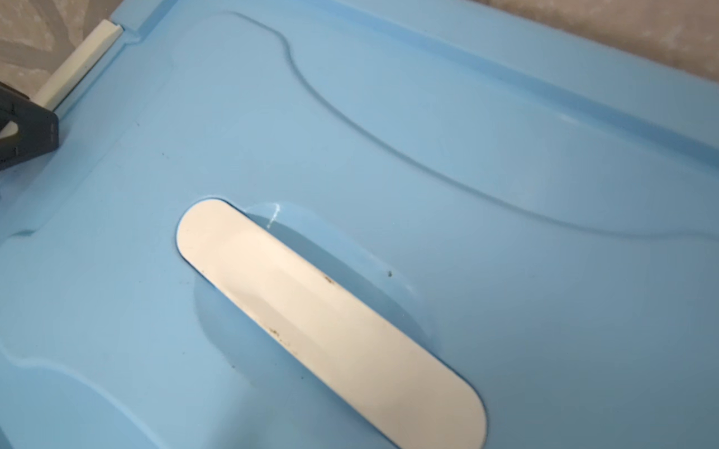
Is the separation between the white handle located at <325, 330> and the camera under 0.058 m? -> no
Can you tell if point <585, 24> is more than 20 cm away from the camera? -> yes
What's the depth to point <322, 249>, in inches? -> About 4.7 in.
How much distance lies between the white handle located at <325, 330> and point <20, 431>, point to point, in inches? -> Just about 4.3 in.
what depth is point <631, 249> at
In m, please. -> About 0.112 m from the camera.
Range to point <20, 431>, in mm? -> It's 104 mm away.
